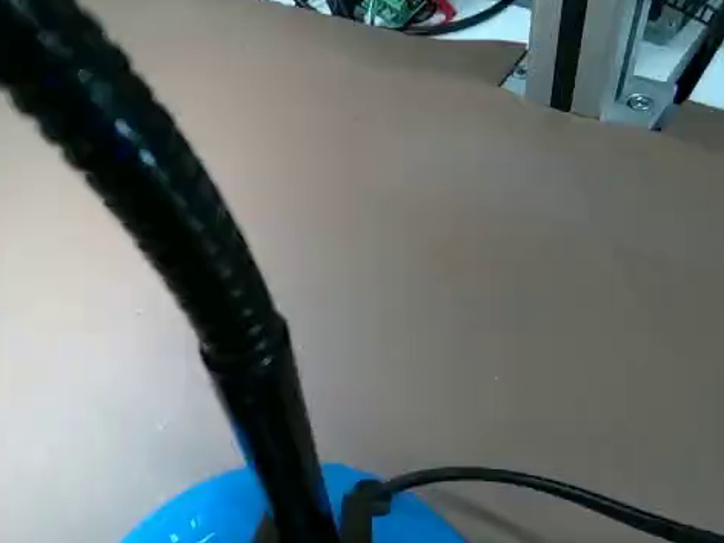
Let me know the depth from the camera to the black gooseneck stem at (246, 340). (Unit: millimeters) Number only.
73

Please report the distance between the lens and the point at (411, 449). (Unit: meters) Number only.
0.204

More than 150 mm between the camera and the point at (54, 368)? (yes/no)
yes

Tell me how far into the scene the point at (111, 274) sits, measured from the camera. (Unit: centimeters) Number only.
28.1

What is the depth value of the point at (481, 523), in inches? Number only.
7.3

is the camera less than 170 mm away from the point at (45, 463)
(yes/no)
no

